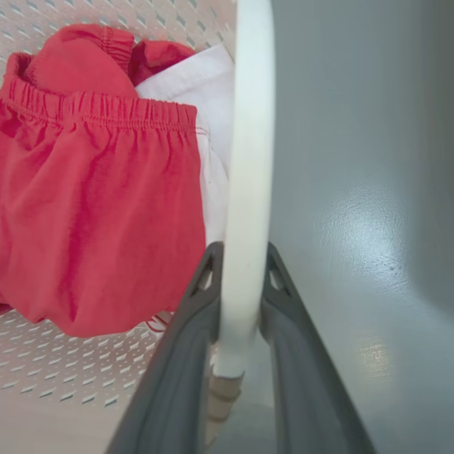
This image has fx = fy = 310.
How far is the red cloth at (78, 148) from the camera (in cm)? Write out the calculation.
Real size ≈ 17.0 cm
Opposite edges: (69, 334), (84, 26)
Size in the image = √((84 − 69)² + (334 − 26)²) = 308 px
Distance from the camera = focal length × real size / size in the image = 310 × 17.0 / 308 = 17.1 cm
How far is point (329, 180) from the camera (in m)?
0.219
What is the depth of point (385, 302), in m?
0.217
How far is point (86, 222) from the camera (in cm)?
15.8
